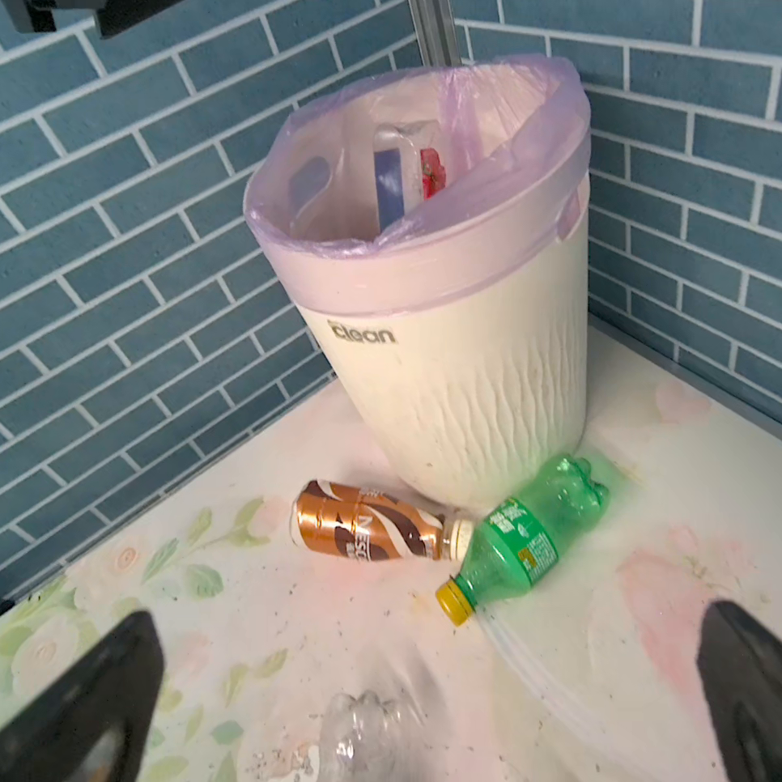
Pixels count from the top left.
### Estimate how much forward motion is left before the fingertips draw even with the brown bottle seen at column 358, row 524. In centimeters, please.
Around 29.5 centimeters.

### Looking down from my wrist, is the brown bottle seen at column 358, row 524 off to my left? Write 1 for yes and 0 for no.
1

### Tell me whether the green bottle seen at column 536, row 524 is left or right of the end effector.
Right.

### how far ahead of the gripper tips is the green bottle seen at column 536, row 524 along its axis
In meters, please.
Around 0.260 meters.

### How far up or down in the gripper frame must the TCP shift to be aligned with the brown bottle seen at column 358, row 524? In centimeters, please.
27.8 centimeters down.

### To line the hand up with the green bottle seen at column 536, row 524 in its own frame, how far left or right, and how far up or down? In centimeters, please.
9.4 centimeters to the right; 24.3 centimeters down.

